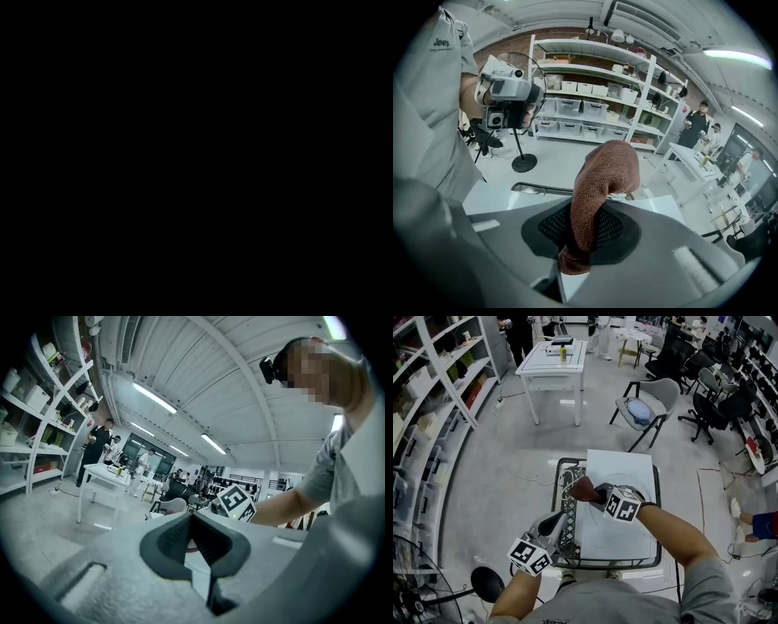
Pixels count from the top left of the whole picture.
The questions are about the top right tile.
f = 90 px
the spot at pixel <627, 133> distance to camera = 184.6 centimeters.
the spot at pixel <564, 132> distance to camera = 182.9 centimeters.
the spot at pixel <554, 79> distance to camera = 119.1 centimeters.
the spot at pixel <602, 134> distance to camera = 192.5 centimeters.
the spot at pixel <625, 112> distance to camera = 206.3 centimeters.
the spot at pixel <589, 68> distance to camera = 111.0 centimeters.
